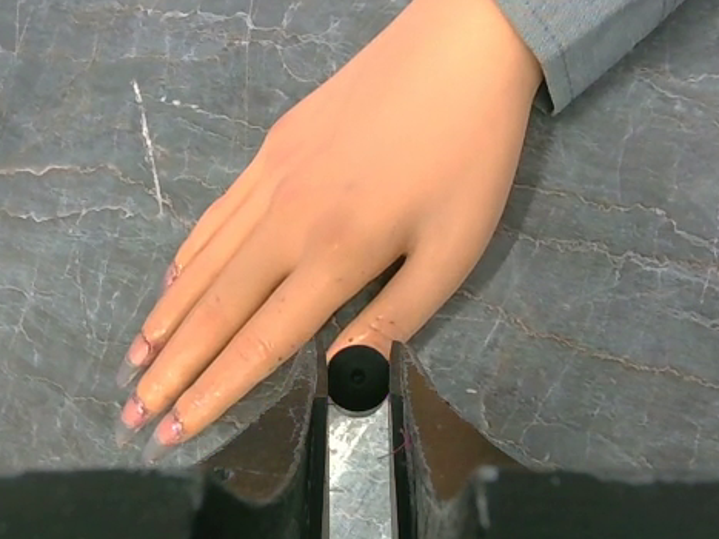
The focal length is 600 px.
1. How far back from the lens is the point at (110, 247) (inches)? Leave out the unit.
9.7
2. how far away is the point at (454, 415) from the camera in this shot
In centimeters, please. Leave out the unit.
9.9
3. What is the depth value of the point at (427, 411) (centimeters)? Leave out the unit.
9.9
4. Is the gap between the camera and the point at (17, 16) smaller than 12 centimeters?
no
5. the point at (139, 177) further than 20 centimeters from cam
yes
